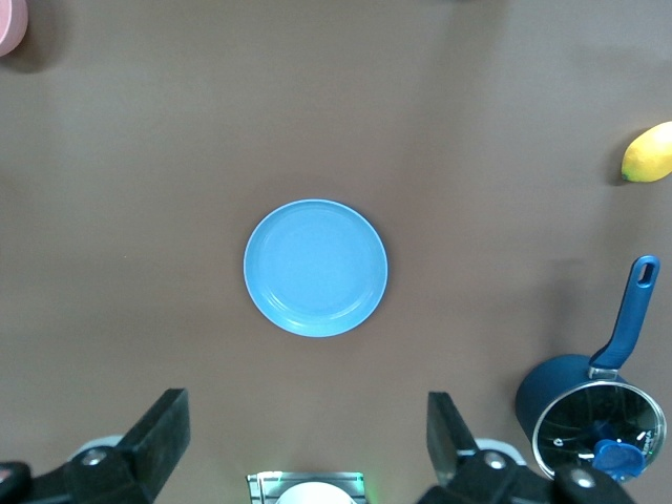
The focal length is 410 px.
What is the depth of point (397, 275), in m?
0.580
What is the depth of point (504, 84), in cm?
50.9
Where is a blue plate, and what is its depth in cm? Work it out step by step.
Location: (316, 259)
Edges: (244, 268), (386, 268)
Apparent size = 386 − 244 = 142 px
True size ≈ 20.0 cm
Distance = focal length × true size / apparent size = 410 × 20.0 / 142 = 57.7 cm
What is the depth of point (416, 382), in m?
0.624
